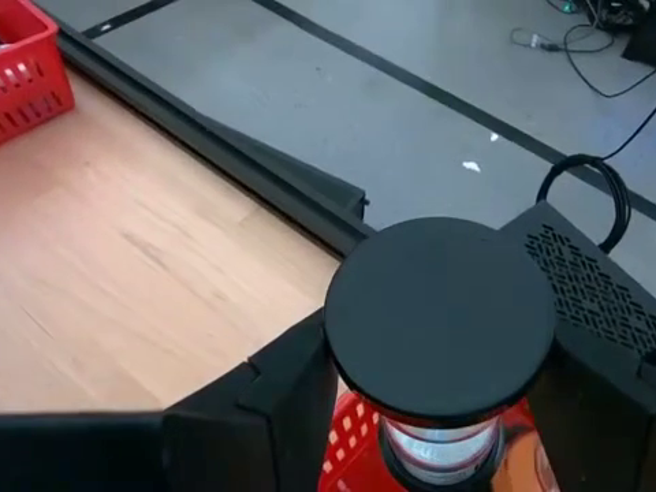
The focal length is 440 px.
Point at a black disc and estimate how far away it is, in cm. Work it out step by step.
Location: (440, 319)
Edge pixels: (343, 262), (533, 373)
Span in the image = √((533 - 343)² + (373 - 262)²) = 220 px
Real span ≈ 4.2 cm
Depth = focal length × real span / span in the image = 440 × 4.2 / 220 = 8.4 cm
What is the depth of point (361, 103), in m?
1.555
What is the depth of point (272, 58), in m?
1.645
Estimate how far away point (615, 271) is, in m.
0.589
